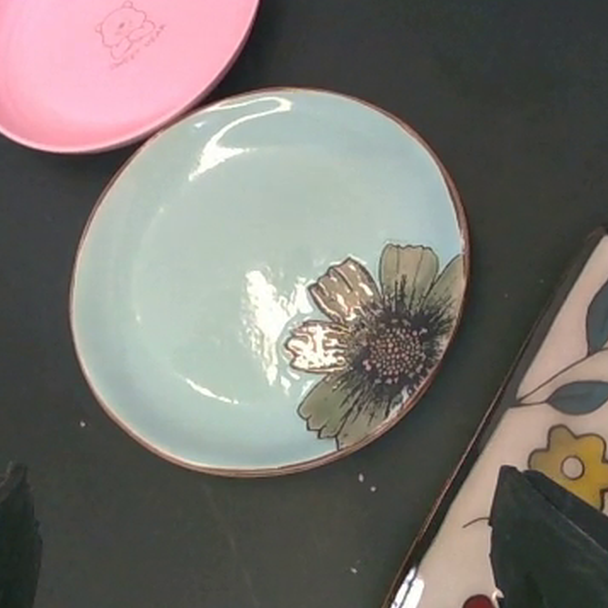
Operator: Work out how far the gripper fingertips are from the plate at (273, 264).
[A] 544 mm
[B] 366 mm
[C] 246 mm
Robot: [C]
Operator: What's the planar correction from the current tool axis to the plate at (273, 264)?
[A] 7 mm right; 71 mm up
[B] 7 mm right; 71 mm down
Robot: [B]
